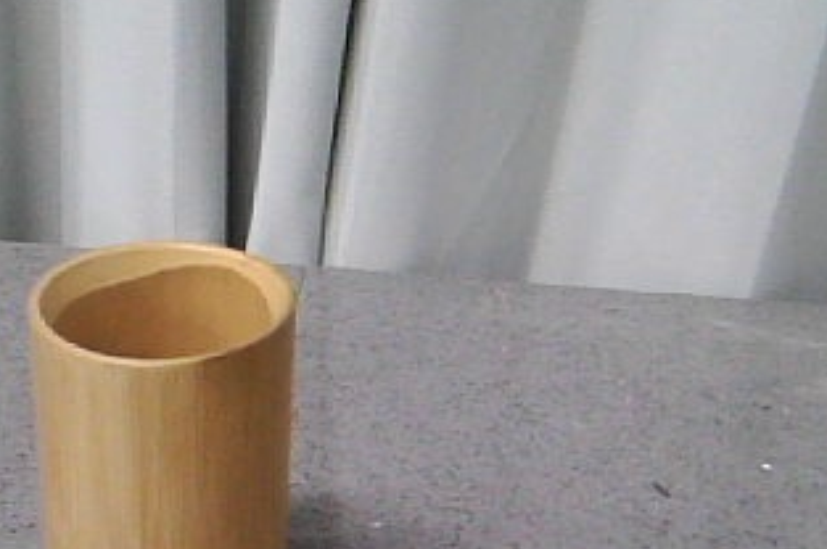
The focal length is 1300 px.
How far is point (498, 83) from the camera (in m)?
0.686
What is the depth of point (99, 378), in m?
0.359
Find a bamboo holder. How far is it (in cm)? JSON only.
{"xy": [159, 336], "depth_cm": 43.7}
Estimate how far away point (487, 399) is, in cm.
60.0
